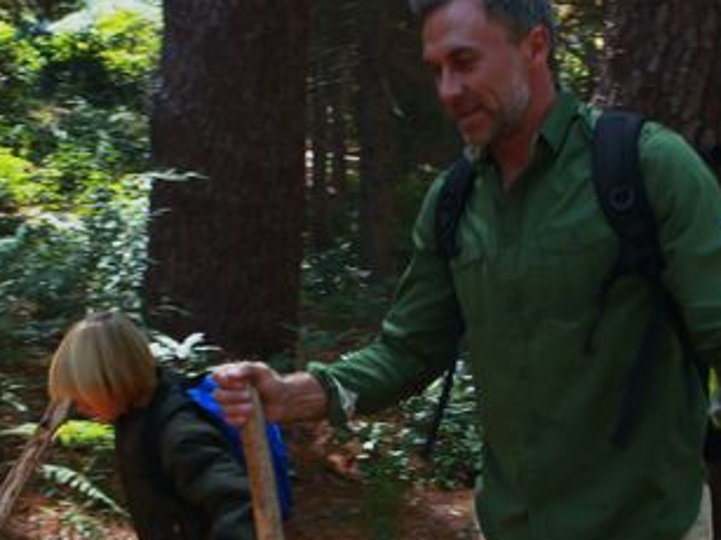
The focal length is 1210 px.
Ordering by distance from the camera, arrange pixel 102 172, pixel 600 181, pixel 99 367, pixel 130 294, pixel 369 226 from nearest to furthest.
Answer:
pixel 600 181, pixel 99 367, pixel 130 294, pixel 102 172, pixel 369 226

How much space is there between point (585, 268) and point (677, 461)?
49 cm

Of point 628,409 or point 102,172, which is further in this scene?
point 102,172

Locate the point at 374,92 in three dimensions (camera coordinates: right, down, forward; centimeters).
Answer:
(17, -210, 1438)

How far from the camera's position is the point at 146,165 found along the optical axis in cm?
790

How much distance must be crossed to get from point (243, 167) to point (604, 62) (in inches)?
106

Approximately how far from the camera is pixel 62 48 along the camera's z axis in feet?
65.5

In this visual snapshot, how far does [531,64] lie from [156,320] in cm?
483

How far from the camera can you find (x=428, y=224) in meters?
3.08

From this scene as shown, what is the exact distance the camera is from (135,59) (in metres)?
21.1

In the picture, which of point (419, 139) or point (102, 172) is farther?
point (419, 139)

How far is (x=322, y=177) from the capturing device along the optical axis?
17.3 m

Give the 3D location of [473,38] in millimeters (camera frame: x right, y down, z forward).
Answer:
(249, -510, 2672)

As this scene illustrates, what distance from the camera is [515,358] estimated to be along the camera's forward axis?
9.00 feet

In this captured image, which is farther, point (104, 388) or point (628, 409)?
point (104, 388)

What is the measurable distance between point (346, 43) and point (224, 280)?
23.4 ft

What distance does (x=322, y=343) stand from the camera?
722cm

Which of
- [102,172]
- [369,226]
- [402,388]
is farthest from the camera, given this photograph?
[369,226]

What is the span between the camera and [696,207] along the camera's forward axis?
2524mm

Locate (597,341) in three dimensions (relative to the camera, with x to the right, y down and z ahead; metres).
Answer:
(0.52, 0.16, 2.63)

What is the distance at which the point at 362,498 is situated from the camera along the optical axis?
682 cm

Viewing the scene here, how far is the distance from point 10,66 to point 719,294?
55.8 feet

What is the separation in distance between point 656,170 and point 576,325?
378 mm
